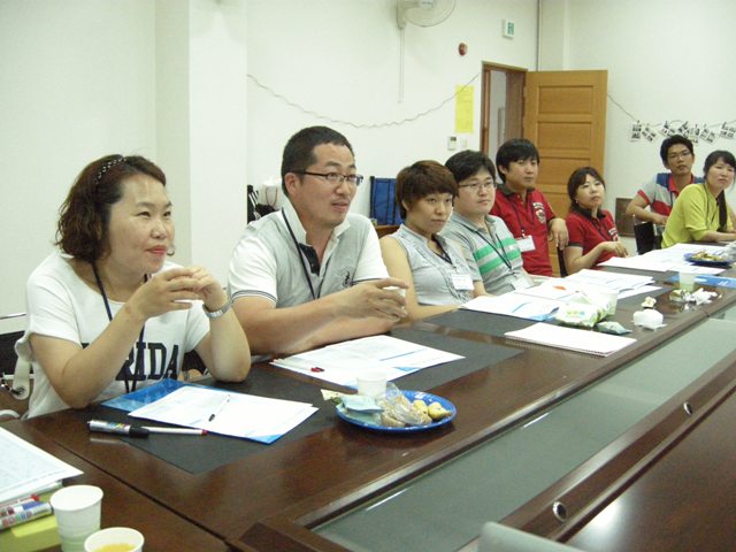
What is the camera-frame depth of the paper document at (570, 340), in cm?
210.8
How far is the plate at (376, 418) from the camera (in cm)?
147.6
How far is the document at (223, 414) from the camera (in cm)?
148.3
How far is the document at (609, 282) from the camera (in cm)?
330.1
